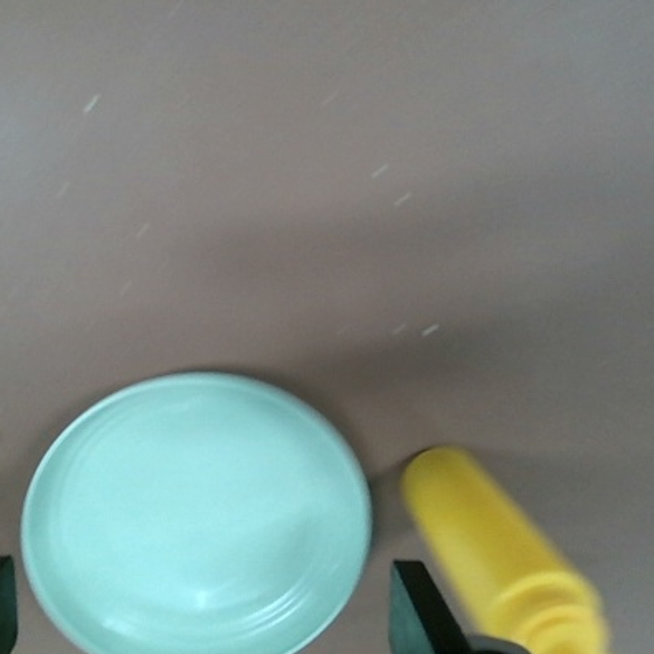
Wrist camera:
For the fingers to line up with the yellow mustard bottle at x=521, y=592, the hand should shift 0.12 m right.
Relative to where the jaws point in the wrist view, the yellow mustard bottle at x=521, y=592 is 0.05 m down.
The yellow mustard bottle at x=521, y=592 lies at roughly 0.26 m from the camera.
